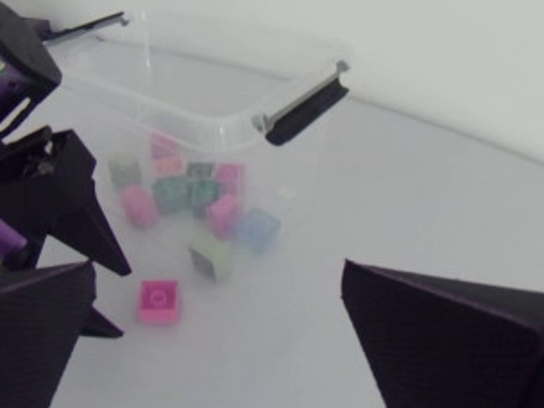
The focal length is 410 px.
[request] In this picture, how far from the camera is the black handle clip at (303,108)?
A: 717 millimeters
B: 1181 millimeters
C: 436 millimeters
D: 265 millimeters
[reply] D: 265 millimeters
[request] Camera distance of the point at (192,36)?
A: 254 millimeters
B: 399 millimeters
C: 162 millimeters
[reply] B: 399 millimeters
[request] I want to know how far the point at (135,258) is from the camera.
A: 542 millimeters
B: 373 millimeters
[reply] B: 373 millimeters
[request] From this vantage point, how far off is the point at (102,49)?
A: 406 millimeters
B: 202 millimeters
[reply] A: 406 millimeters
[request] Quick one: depth of the point at (493,399)?
A: 83 millimeters
B: 135 millimeters
C: 51 millimeters
[reply] C: 51 millimeters
[request] Along the viewing direction, how far away is the point at (442,274)?
A: 368 millimeters
B: 1753 millimeters
C: 803 millimeters
D: 169 millimeters
[reply] A: 368 millimeters
[request] Between the black handle clip at (303,108) and the point at (102,49), how far is it?
A: 196 millimeters
B: 99 millimeters
C: 276 millimeters
D: 140 millimeters
[reply] C: 276 millimeters
[request] how far the point at (493,399) from the point at (442,274)
A: 345 millimeters
B: 189 millimeters
C: 103 millimeters
[reply] A: 345 millimeters
